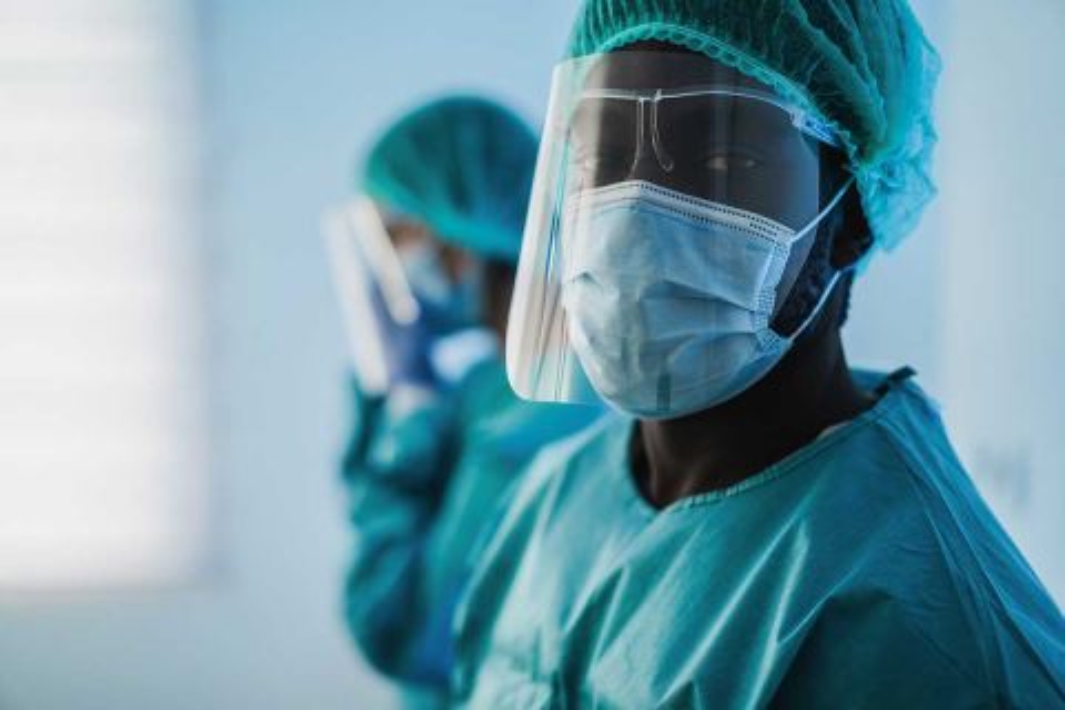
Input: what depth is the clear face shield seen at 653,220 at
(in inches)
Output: 36.2 inches
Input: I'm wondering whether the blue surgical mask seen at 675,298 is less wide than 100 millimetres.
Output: no
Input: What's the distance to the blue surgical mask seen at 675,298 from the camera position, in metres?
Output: 0.924 metres
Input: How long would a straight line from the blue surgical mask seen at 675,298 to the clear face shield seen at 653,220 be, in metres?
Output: 0.048 metres
